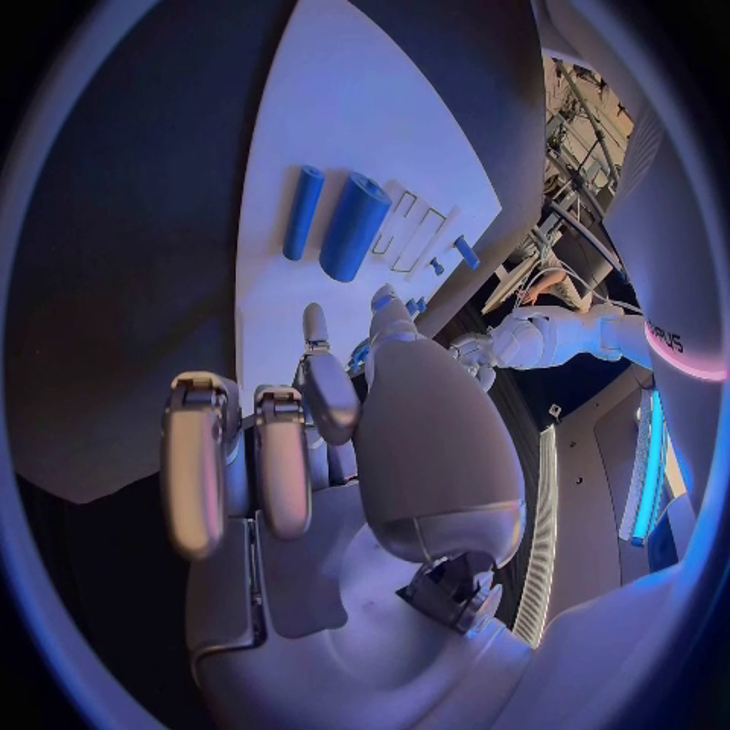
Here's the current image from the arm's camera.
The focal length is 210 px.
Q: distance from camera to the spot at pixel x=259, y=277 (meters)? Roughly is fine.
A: It's about 0.14 meters away.
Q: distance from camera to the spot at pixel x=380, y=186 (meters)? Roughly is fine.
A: It's about 0.14 meters away.
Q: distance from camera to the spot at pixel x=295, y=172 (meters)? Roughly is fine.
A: It's about 0.10 meters away.
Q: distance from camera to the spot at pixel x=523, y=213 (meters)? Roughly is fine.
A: It's about 0.35 meters away.
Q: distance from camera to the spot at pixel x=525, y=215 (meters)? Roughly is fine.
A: It's about 0.36 meters away.
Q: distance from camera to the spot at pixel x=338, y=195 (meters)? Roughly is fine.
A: It's about 0.13 meters away.
